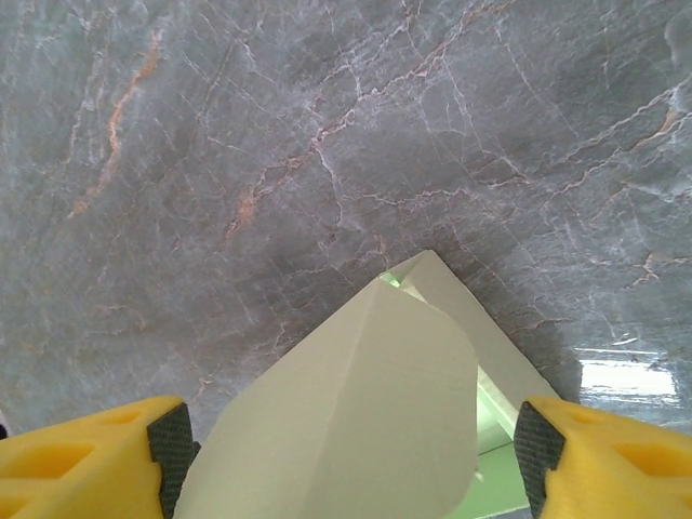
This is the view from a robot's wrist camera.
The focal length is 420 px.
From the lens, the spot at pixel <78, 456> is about 70 mm away.
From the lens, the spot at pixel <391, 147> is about 188 mm away.
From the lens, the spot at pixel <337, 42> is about 184 mm away.
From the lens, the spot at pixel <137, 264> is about 307 mm away.
